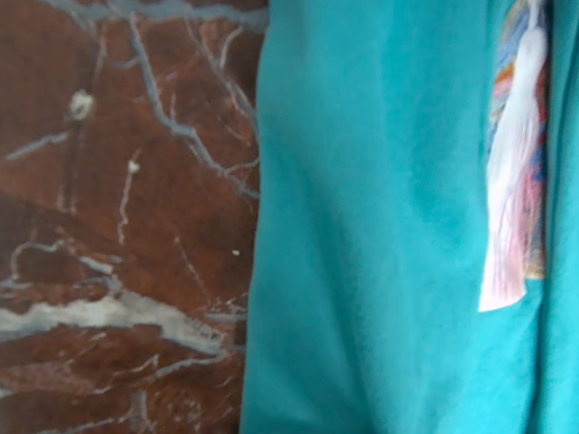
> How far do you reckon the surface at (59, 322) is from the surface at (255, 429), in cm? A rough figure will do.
Straight line: 5 cm.
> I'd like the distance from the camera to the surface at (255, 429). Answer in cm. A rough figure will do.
The camera is 9 cm from the surface at (255, 429).
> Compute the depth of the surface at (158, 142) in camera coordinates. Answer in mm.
Looks like 75 mm.
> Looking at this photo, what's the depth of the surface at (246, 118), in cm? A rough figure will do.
Looks like 8 cm.
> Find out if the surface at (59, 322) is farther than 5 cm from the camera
yes
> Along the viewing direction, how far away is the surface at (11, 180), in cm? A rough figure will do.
Maybe 7 cm.
